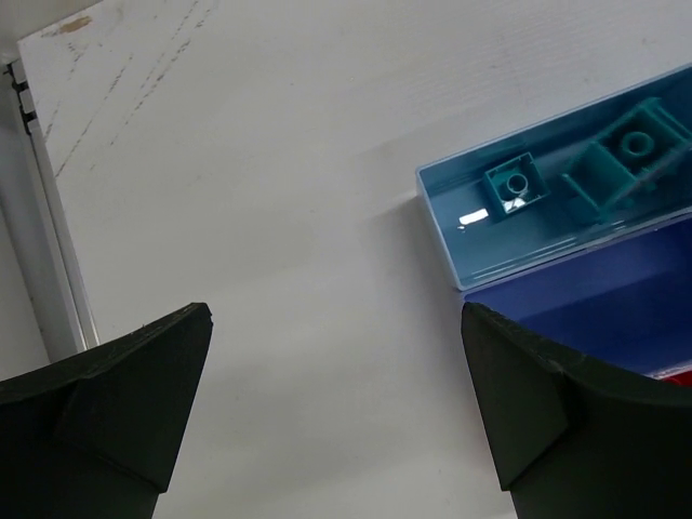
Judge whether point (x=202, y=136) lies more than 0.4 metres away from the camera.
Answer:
no
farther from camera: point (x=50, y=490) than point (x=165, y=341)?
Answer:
no
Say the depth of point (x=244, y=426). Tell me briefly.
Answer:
From where the picture was taken, point (x=244, y=426) is about 0.326 metres away.
